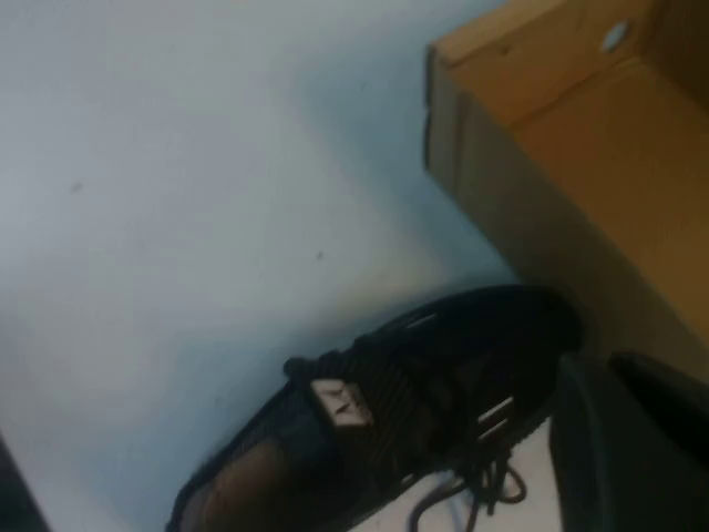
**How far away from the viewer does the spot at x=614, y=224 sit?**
44 cm.

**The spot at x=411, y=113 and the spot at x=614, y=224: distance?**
17 cm.

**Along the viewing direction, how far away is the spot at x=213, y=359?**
45 cm.

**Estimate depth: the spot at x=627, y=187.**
45 cm.

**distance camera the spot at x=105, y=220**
50 cm.

